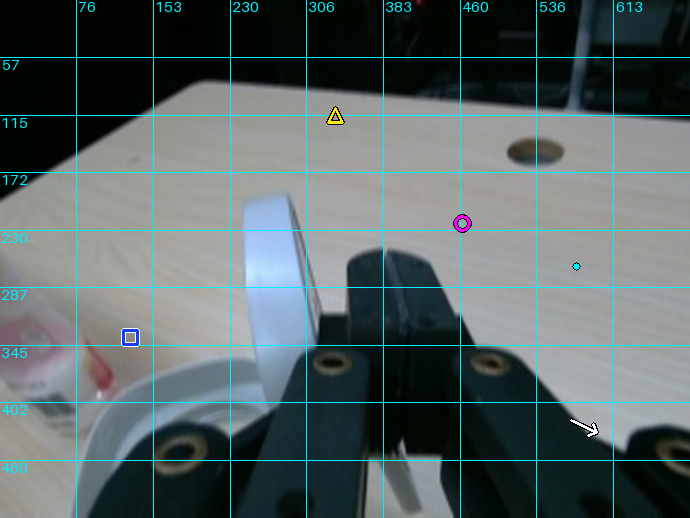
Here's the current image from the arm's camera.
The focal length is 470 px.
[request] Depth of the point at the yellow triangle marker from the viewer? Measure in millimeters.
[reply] approx. 561 millimetres
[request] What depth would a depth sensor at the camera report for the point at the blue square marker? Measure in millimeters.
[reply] approx. 347 millimetres
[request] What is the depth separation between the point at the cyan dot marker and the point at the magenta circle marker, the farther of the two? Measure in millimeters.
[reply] approx. 54 millimetres
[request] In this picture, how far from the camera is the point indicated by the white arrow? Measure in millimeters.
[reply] approx. 238 millimetres
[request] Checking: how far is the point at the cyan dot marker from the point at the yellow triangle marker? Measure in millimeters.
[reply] approx. 344 millimetres
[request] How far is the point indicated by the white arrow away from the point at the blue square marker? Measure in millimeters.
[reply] approx. 309 millimetres
